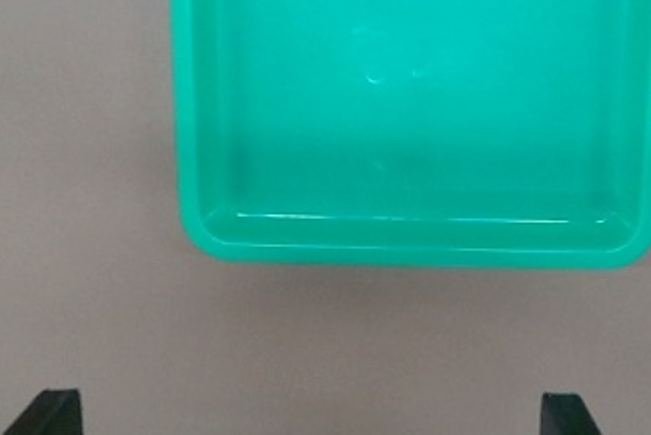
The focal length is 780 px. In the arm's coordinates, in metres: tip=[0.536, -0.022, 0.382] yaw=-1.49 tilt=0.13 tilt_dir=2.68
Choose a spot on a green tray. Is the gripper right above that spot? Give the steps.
Green tray: pixel (427, 69)
Spot straight below the gripper: (386, 93)
Gap right in the image ≈ 0.029 m
Gap up in the image ≈ 0.017 m
Image right, in the arm's axes = (cos(yaw), sin(yaw)) = (cos(-1.49), sin(-1.49)) = (0.081, -0.997)
Image up, in the arm's axes = (-sin(yaw), cos(yaw)) = (0.997, 0.081)
Move = gap right × image right + gap up × image up = 0.029 × (0.081, -0.997) + 0.017 × (0.997, 0.081) = (0.019, -0.028) m
Goal = tip + move = (0.536, -0.022) + (0.019, -0.028) = (0.555, -0.050) m
Length of the move = √(0.019² + (-0.028)²) = 0.034 m
Lined up (within 0.02 m)? 0.034 ≥ 0.02, so no
